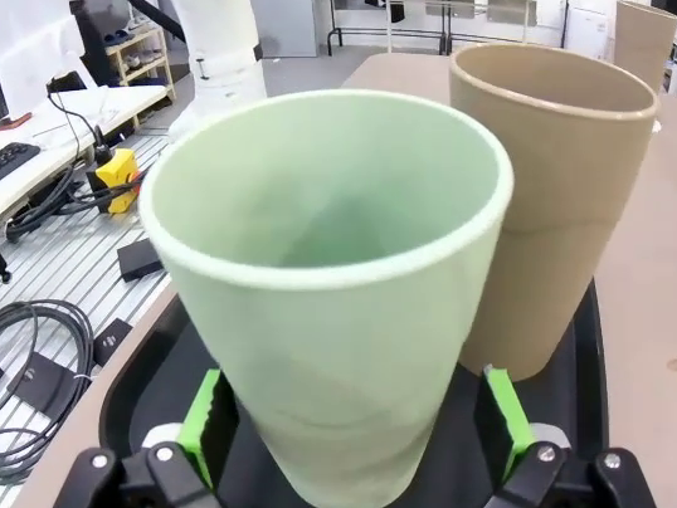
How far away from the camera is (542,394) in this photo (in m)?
0.220

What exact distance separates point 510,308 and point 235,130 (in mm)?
137

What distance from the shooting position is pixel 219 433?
0.119m

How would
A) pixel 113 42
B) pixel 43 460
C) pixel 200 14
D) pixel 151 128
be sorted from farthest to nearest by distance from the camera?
pixel 113 42
pixel 151 128
pixel 200 14
pixel 43 460

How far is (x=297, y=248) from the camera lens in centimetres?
16.3

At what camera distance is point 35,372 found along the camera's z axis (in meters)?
0.413

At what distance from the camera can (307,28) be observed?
3.619 meters

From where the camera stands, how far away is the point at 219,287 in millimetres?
76

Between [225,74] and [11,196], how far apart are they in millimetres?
430

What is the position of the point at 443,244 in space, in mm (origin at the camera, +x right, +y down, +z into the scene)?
(18, -2, 76)

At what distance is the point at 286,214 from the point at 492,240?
81mm

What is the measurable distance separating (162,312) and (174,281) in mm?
202

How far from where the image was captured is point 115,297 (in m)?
0.521

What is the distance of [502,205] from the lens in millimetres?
88

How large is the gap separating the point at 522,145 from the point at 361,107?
54 mm

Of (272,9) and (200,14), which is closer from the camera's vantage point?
(200,14)

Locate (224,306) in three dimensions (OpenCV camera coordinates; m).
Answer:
(-0.021, 0.009, 0.079)

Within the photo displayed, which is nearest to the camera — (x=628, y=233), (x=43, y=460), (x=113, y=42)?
(x=43, y=460)

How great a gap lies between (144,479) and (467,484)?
0.156 m

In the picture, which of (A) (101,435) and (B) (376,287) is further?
(A) (101,435)

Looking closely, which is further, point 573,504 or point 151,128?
point 151,128

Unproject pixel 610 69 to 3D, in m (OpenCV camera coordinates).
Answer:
(0.122, -0.082, 0.163)

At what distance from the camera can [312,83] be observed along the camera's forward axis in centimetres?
326.4
